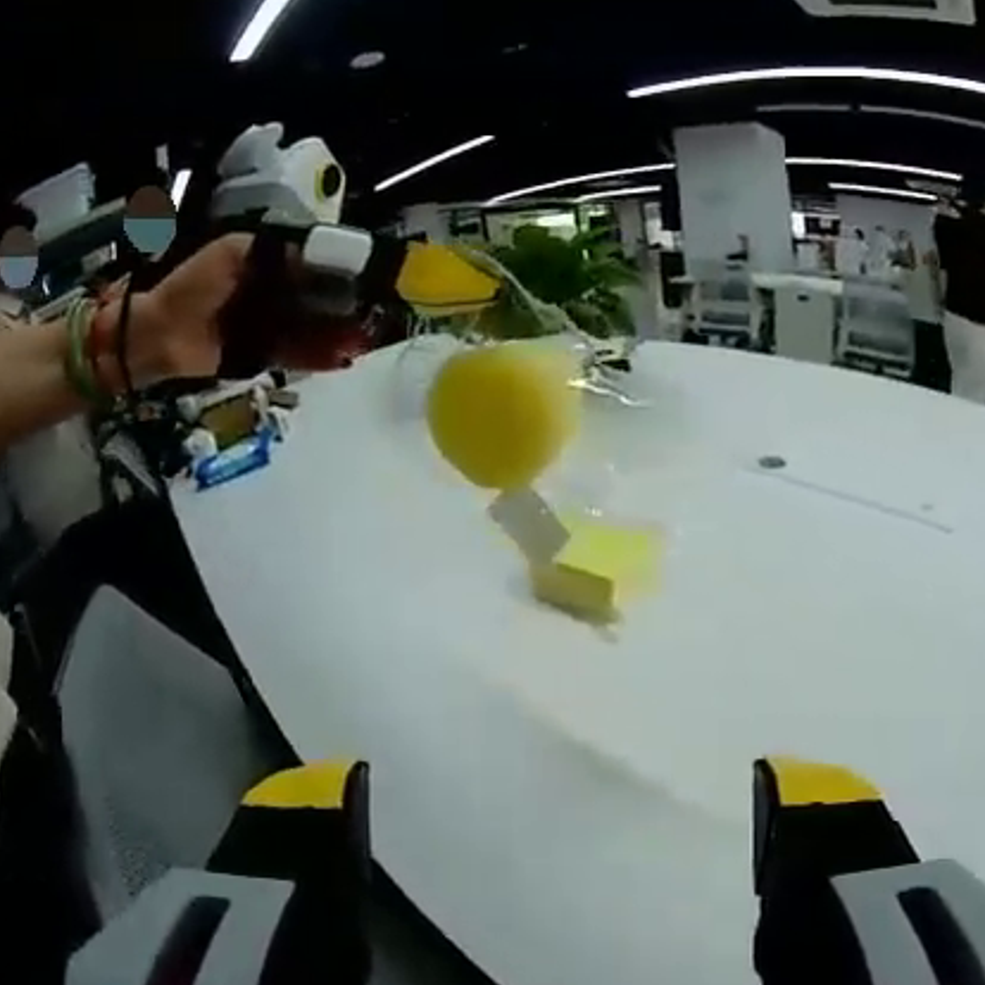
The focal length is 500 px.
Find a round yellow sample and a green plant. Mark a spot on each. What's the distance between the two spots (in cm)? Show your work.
Round yellow sample: pixel (500, 410), depth: about 23.8 cm
Green plant: pixel (581, 274), depth: about 75.9 cm
Offset in the image plane: about 39.9 cm
Depth offset = 75.9 - 23.8 = 52.1 cm
Total distance = sqrt(offset in the image plane^2 + depth offset^2) = sqrt(39.9^2 + 52.1^2) = 65.6 cm
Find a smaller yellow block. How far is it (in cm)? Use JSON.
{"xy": [607, 560], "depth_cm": 41.2}
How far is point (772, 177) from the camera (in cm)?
385.4
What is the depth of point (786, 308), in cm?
269.7
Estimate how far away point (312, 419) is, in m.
1.108
